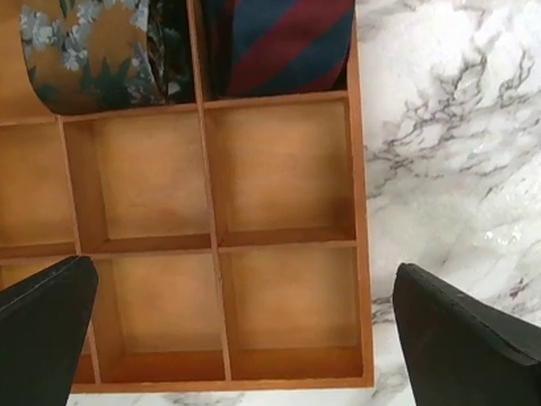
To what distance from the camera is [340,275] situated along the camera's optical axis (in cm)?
34.2

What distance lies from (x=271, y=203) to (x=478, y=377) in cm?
25.4

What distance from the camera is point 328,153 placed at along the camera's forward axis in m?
0.331

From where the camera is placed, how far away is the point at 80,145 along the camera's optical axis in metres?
0.319

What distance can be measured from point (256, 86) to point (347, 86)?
50 mm

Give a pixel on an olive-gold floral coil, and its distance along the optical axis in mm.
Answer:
[93,40], 250 mm

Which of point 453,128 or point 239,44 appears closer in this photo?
point 239,44

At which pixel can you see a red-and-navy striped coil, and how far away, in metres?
(280, 15), 0.245 metres

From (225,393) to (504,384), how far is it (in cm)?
31.5

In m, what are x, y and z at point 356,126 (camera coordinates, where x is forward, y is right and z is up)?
(0.283, 0.047, 0.042)

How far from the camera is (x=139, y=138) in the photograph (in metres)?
0.338

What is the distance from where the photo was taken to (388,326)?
35.0 centimetres

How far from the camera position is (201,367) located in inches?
13.13

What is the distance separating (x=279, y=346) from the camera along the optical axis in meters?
0.353

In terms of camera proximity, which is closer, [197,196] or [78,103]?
[78,103]

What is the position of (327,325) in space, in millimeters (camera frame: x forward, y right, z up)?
(348, 39, -83)

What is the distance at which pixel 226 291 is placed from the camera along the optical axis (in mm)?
320

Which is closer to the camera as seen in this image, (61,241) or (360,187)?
(360,187)

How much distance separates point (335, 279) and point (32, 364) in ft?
0.829
